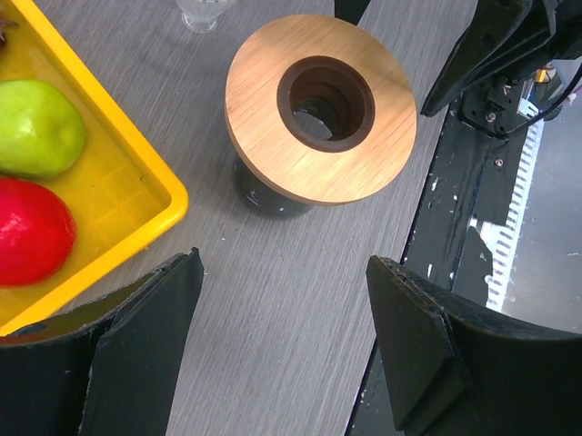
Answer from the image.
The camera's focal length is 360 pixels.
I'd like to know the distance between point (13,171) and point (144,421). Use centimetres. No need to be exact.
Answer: 24 cm.
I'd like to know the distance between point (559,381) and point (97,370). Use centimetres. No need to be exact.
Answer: 8 cm.
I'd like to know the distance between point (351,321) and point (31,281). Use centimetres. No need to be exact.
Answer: 26 cm.
